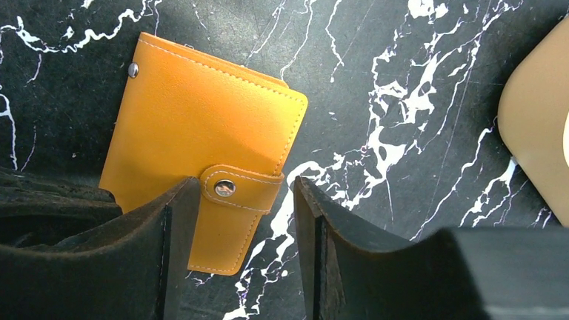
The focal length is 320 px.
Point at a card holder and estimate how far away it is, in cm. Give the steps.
Pixel: (210, 115)
Edge pixels: (113, 133), (279, 188)
Size in pixels = sqrt((279 - 113)^2 + (188 - 133)^2) = 175 px
Physical size ≈ 7.9 cm
Depth = focal length * physical size / size in pixels = 320 * 7.9 / 175 = 14.4 cm
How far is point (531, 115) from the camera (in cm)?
17.2
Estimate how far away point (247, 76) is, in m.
0.137
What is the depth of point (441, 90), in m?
0.185
